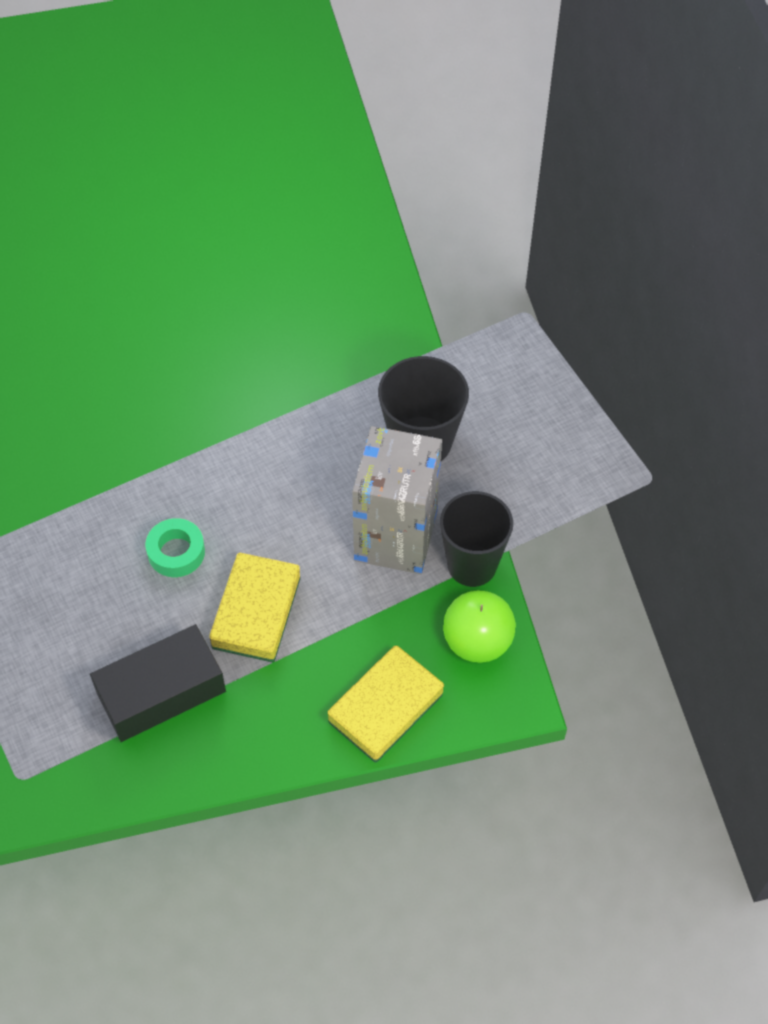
Quick sanity check: the sponge at (x=255, y=607) more than 7 feet out from the camera? True or false?
False.
Distance of the box at (x=396, y=499) from the lens, in feet?
4.6 feet.
What's the z-distance of the cup at (x=475, y=532) from the camera, in feet?
4.9 feet.
Which one is more distant from the lens: the point at (x=79, y=124) or the point at (x=524, y=558)?
The point at (x=524, y=558).
Find the depth of the point at (x=254, y=628). [feet]
4.7 feet.
Of the two, the point at (x=151, y=65) and the point at (x=522, y=558), which one is farther back?
The point at (x=522, y=558).
What's the camera's distance to the point at (x=729, y=560), in feet?
6.3 feet.
What's the range from the camera to the point at (x=659, y=644), in feet?
7.5 feet.
